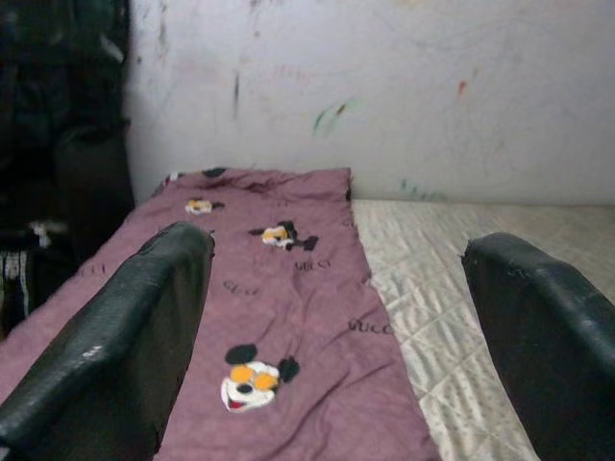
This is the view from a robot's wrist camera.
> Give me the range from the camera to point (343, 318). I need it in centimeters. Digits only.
75.4
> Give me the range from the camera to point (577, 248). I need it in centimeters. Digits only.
110.8
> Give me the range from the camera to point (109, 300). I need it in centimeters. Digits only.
6.3
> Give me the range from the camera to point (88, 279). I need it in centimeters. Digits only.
86.2
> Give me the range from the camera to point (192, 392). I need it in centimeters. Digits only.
60.2
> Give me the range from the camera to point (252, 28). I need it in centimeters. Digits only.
122.4
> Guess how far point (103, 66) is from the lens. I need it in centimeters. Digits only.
105.9
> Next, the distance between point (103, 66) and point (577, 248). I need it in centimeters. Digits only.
140.8
